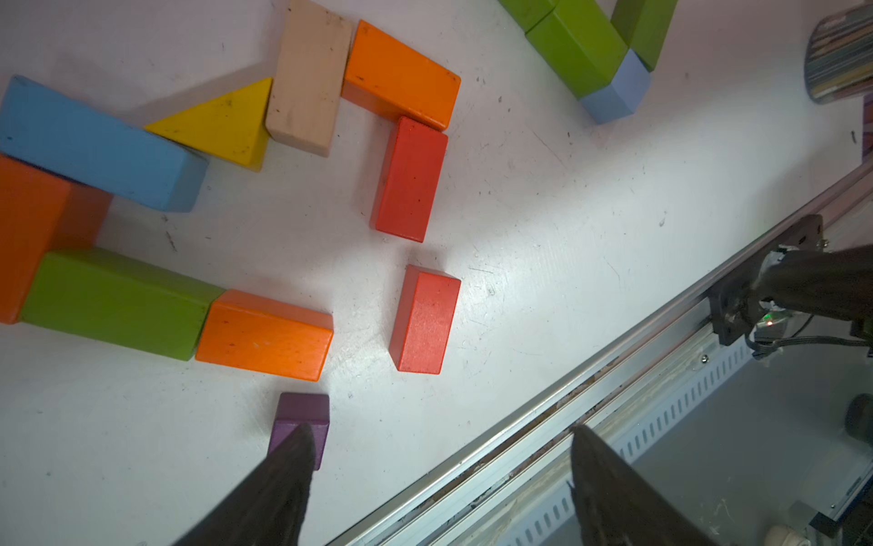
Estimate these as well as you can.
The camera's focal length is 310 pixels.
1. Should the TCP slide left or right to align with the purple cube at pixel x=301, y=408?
left
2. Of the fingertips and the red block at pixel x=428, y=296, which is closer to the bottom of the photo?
the fingertips
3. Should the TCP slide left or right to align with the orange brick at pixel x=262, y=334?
left
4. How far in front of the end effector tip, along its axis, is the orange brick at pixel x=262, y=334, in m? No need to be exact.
0.06
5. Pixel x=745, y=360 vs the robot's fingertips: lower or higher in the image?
higher
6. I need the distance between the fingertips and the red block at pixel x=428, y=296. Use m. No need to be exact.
0.10
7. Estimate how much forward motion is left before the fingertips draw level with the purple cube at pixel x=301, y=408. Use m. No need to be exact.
0.06
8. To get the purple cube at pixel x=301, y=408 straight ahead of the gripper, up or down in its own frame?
down
